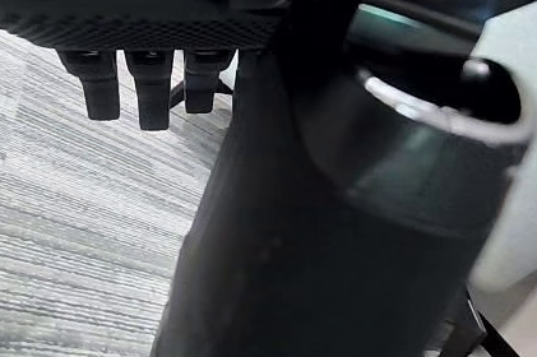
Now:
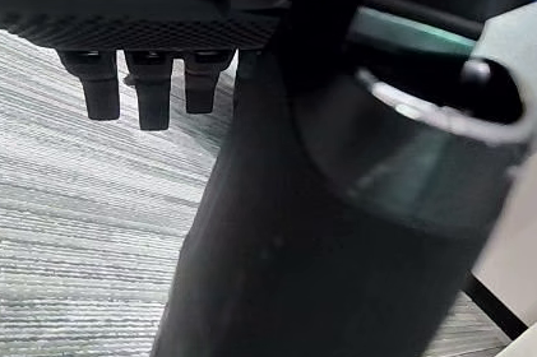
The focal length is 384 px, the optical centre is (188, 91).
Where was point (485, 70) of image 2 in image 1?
on the gripper
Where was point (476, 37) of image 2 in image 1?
on the gripper
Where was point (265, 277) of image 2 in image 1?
on the gripper
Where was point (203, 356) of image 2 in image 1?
on the gripper
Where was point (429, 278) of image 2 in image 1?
on the gripper
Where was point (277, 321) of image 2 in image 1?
on the gripper
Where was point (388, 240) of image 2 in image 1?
on the gripper
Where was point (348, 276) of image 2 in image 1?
on the gripper
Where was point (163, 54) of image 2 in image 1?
on the gripper
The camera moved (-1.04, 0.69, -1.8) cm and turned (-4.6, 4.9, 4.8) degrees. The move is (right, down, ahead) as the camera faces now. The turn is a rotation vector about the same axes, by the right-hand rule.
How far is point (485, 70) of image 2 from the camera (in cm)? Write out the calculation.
Same point in image 1: it moves with the camera, so can't triangulate
Depth ≈ 5.9 cm
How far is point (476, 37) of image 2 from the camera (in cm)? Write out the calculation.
Same point in image 1: it moves with the camera, so can't triangulate
Depth ≈ 5.9 cm
